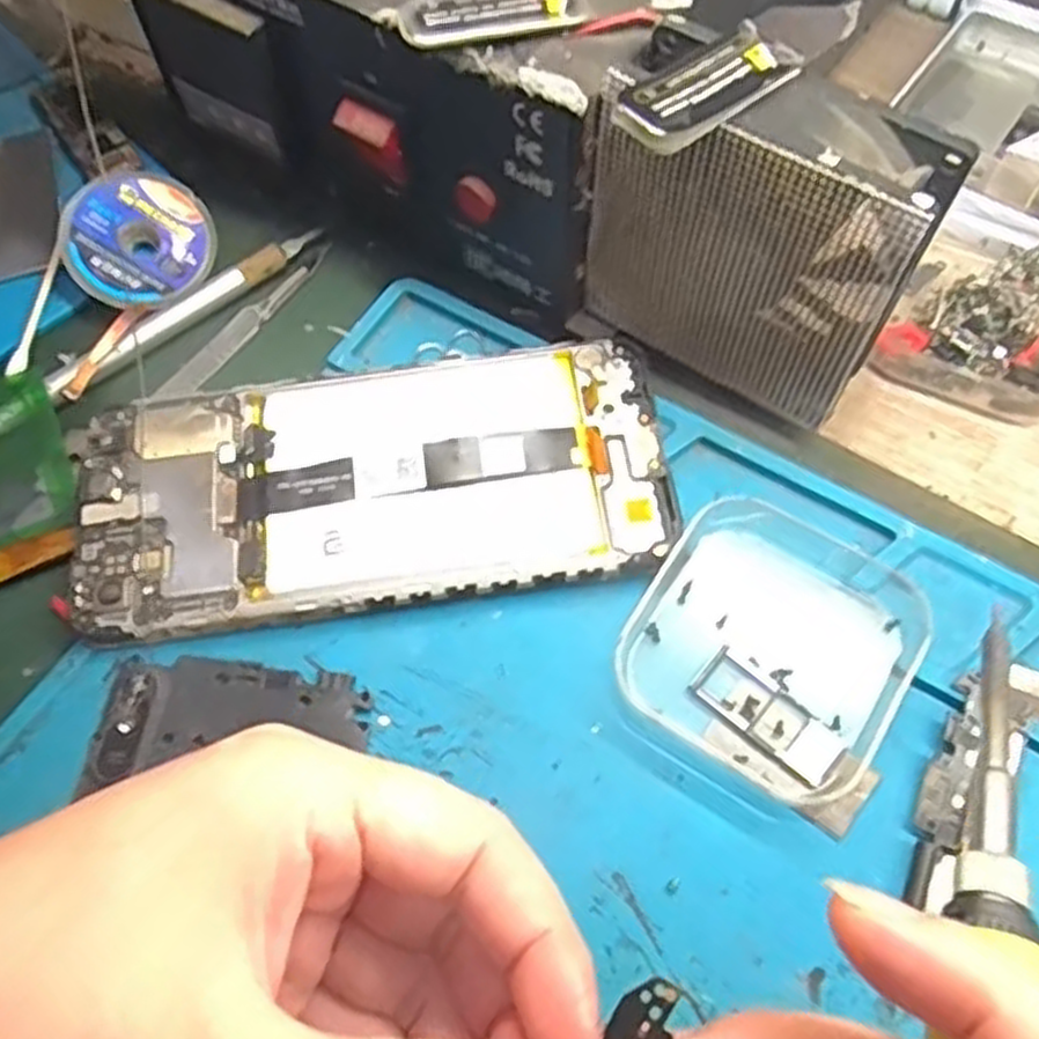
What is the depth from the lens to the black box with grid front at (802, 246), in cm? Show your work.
Edges: (606, 83), (930, 244)
True size across the line of sight ≈ 9.4 cm
Apparent size = √((930 - 606)² + (244 - 83)²) = 362 px
Focal length ≈ 910 px
Depth = focal length · true size / apparent size = 910 · 9.4 / 362 = 23.6 cm
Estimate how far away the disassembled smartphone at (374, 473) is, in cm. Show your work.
Edges: (76, 530), (662, 450)
True size across the line of sight ≈ 16.4 cm
Apparent size = √((662 - 76)² + (530 - 450)²) = 591 px
Depth = focal length · true size / apparent size = 910 · 16.4 / 591 = 25.3 cm
